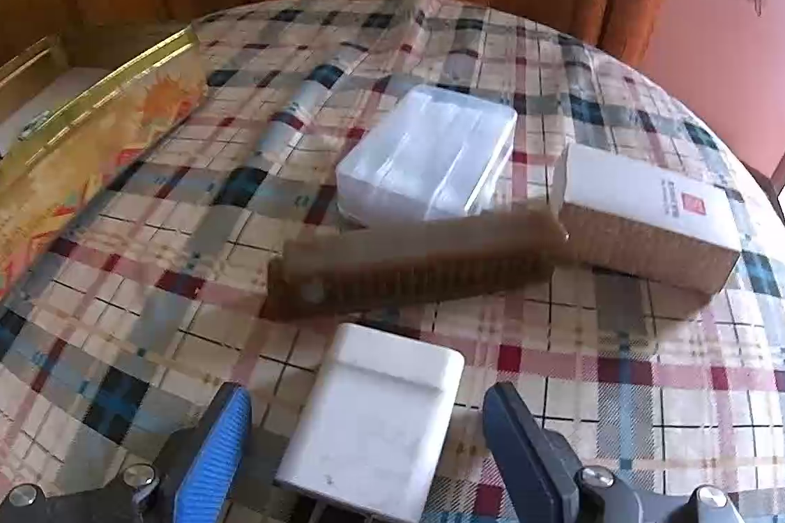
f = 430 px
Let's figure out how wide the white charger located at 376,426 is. about 3.5 cm
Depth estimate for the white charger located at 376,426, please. about 10.0 cm
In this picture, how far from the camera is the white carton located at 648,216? about 12.8 cm
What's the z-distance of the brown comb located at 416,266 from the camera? about 12.7 cm
